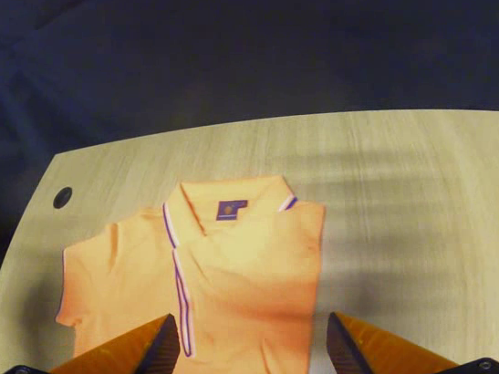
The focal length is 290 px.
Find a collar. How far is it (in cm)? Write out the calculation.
Position in the image: (192, 207)
Endpoints: (163, 219), (283, 179)
Size in the image = √((283 - 163)² + (219 - 179)²) = 126 px
Real size ≈ 17.0 cm
Distance from the camera = focal length · real size / size in the image = 290 · 17.0 / 126 = 39.1 cm
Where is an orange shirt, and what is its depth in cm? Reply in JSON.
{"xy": [208, 259], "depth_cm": 33.2}
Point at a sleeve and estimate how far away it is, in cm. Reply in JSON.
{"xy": [90, 254], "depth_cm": 39.4}
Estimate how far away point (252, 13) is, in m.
0.26
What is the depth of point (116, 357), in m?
0.10
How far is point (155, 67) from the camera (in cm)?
35.9
